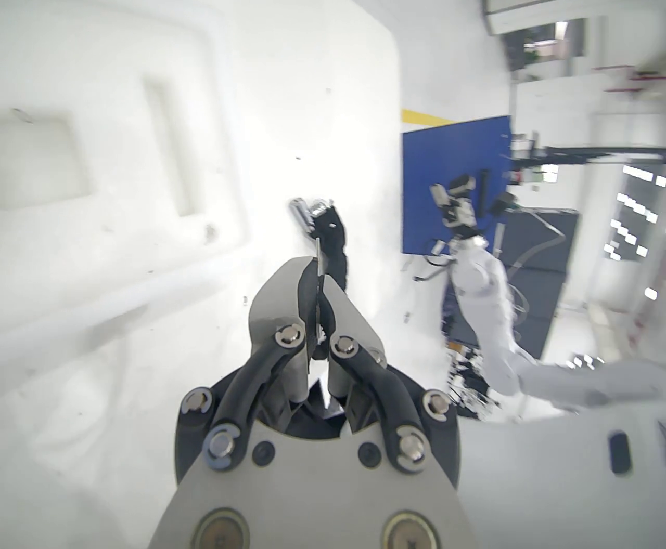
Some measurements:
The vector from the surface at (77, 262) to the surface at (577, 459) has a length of 58 cm.
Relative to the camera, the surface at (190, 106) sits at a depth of 18 cm.
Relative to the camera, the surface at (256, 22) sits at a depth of 25 cm.
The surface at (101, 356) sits 19 cm from the camera.
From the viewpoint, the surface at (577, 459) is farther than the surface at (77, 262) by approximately 15 cm.
